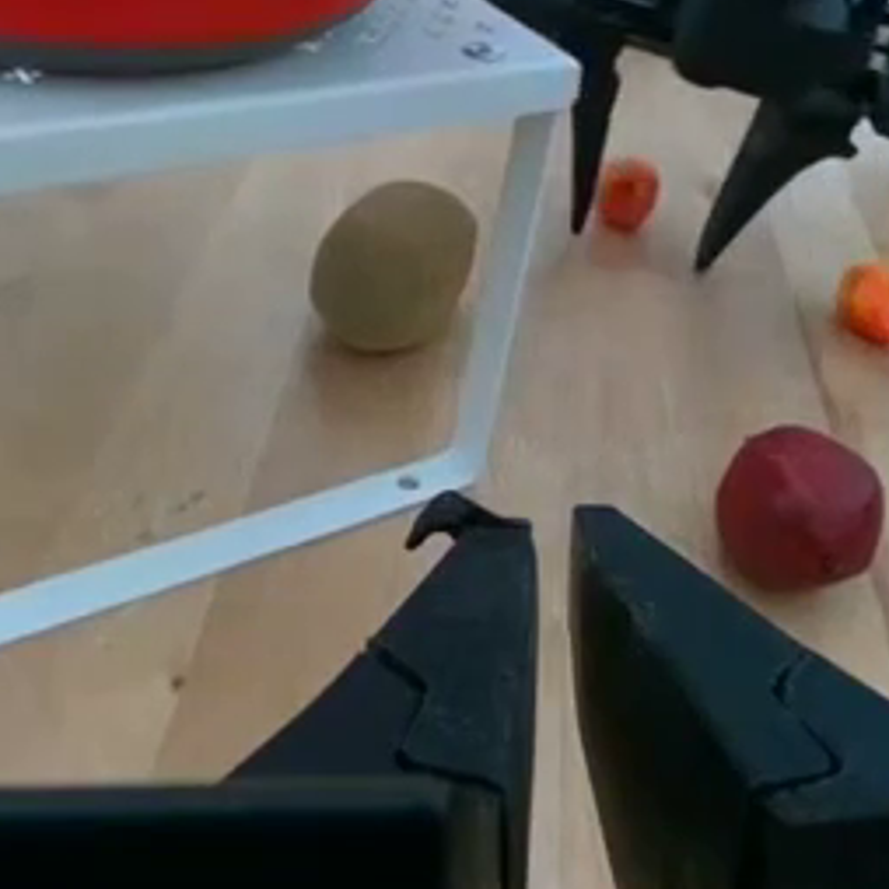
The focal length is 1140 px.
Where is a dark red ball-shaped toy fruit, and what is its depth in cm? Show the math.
Location: (799, 491)
Edges: (715, 509), (883, 509)
Size in pixels = 883 - 715 = 168 px
Real size ~ 4.5 cm
Depth = focal length * real size / size in pixels = 1140 * 4.5 / 168 = 30.5 cm
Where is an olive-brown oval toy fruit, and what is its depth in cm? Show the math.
Location: (397, 253)
Edges: (393, 183), (393, 351)
Size in pixels = 351 - 183 = 168 px
Real size ~ 5.9 cm
Depth = focal length * real size / size in pixels = 1140 * 5.9 / 168 = 40.0 cm
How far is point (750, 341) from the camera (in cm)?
43.4
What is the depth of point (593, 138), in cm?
44.3
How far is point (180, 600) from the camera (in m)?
0.294
